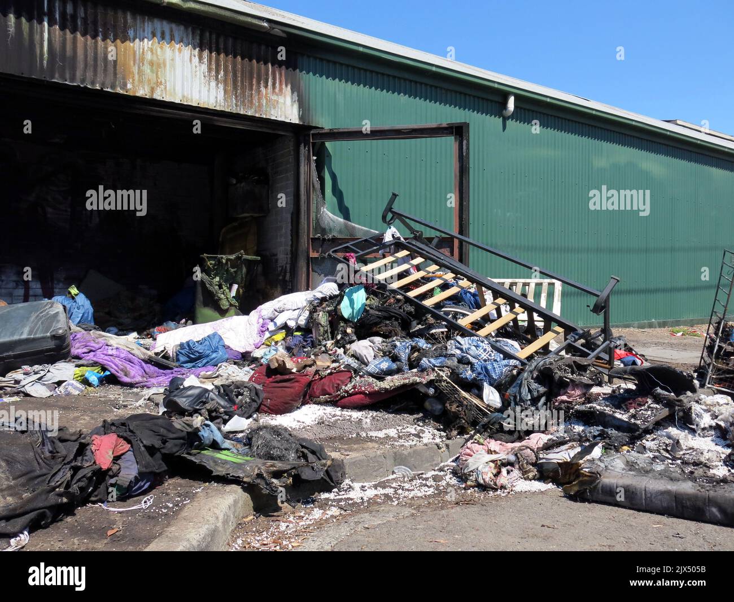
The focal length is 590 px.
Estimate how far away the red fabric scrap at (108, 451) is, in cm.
372.1
